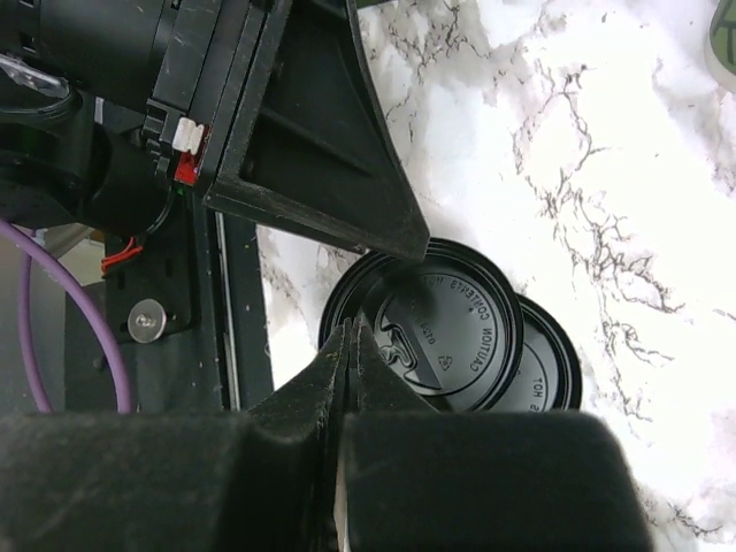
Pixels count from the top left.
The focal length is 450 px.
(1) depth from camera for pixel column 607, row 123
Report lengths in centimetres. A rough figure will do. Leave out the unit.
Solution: 25
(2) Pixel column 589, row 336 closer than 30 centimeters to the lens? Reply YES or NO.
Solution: YES
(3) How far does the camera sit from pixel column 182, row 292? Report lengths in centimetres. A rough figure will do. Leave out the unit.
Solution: 30
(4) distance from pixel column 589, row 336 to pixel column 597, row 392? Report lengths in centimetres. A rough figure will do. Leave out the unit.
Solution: 3
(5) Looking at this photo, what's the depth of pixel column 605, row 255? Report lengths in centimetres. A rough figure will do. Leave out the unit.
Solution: 24
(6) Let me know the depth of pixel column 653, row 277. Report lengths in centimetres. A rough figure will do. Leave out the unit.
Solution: 23
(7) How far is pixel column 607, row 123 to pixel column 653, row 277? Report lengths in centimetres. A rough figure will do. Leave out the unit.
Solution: 9
